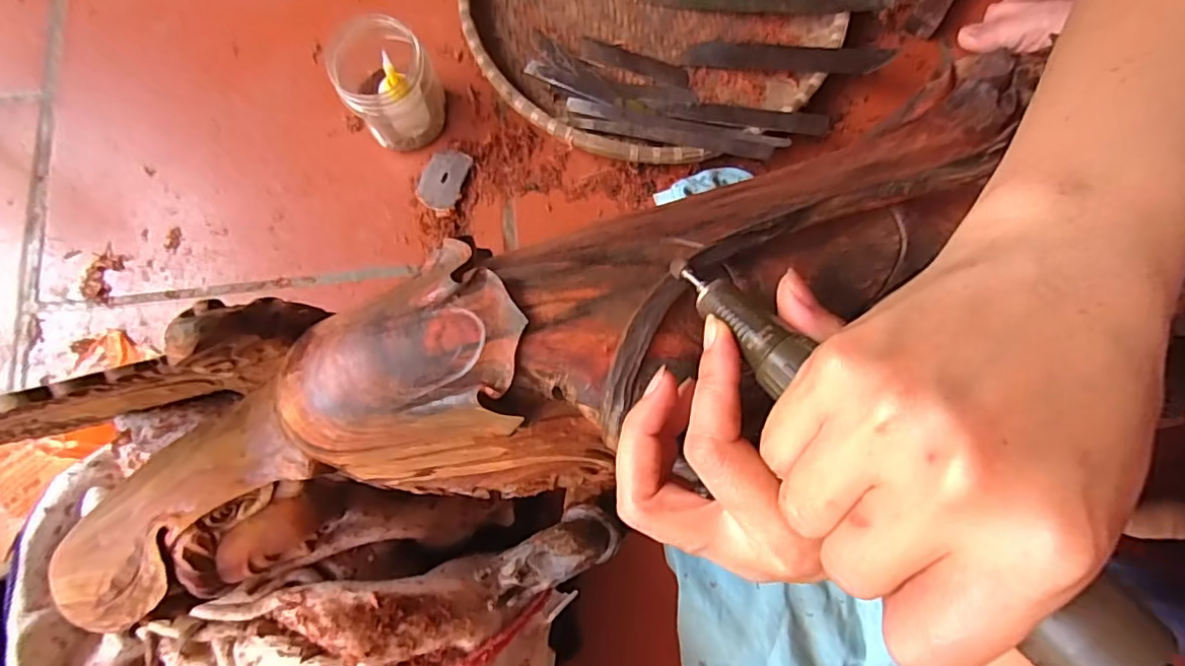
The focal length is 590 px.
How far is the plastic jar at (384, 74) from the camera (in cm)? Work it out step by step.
Endpoints: (346, 22), (430, 143)
True size ≈ 12.0 cm
Size in pixels = √((430 − 346)² + (143 − 22)²) = 147 px
Depth = focal length × true size ÷ size in pixels = 590 × 12.0 ÷ 147 = 48.2 cm
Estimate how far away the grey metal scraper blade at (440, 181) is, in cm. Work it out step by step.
Endpoints: (454, 150), (431, 210)
True size ≈ 5.5 cm
Size in pixels = √((454 − 431)² + (210 − 150)²) = 64 px
Depth = focal length × true size ÷ size in pixels = 590 × 5.5 ÷ 64 = 50.7 cm
